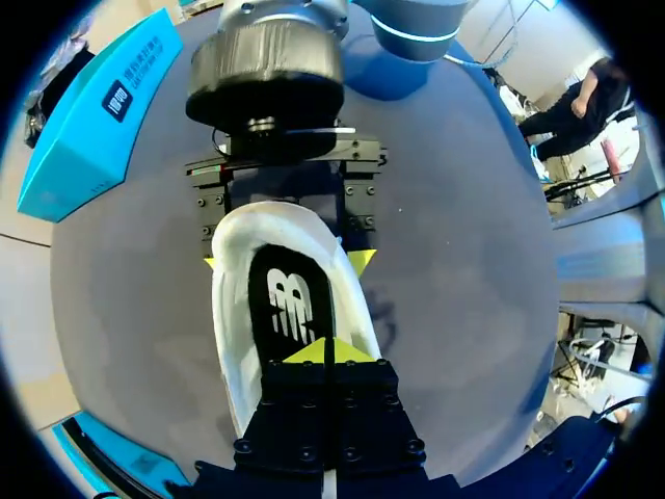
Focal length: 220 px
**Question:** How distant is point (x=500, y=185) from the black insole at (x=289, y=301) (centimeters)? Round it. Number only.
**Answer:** 29

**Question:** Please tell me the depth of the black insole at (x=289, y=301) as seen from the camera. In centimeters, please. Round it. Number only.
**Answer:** 15

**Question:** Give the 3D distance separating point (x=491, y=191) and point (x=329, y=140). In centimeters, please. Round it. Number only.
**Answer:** 23

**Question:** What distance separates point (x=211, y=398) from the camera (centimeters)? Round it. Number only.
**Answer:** 17

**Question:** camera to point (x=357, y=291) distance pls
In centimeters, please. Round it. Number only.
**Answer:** 10

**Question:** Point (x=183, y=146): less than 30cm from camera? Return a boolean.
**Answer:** True

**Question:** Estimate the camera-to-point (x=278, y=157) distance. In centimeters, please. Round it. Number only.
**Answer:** 12

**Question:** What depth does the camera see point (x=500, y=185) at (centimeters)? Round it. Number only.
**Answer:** 22

